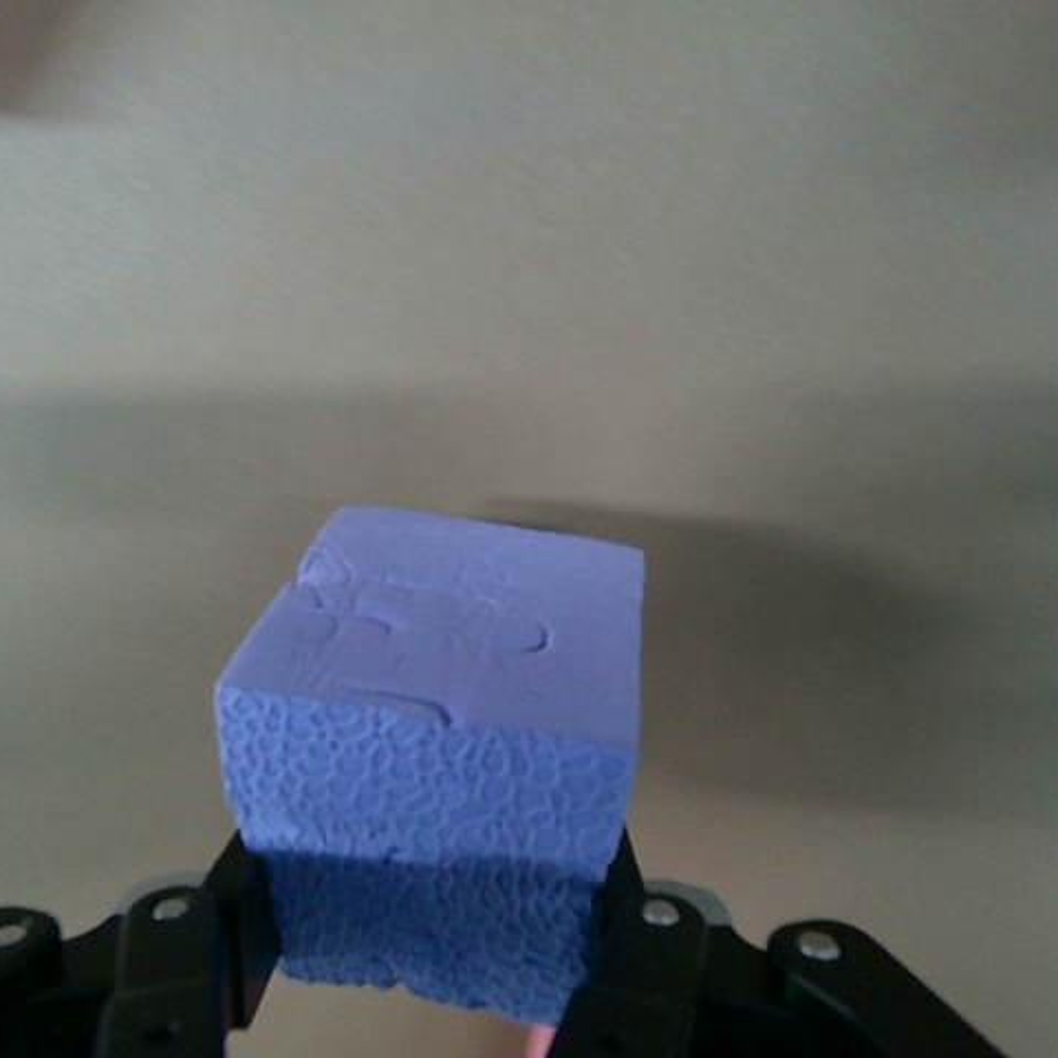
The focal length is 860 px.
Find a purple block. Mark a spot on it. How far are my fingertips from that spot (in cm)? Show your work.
Where the fingertips would meet: at (438, 861), depth ≈ 16.4 cm
Purple block: at (428, 706), depth ≈ 11.5 cm
Forward = object depth - fingertip depth = 11.5 - 16.4 = -4.9 cm
Right of the fingertips ≈ 0.2 cm
Down from the fingertips ≈ -4.0 cm
Distance = √(forward² + right² + down²) = √((-4.9)² + 0.2² + (-4.0)²) = 6.3 cm
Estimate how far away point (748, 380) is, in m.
0.197
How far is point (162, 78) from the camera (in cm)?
18.8
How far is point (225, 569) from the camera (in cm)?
22.2
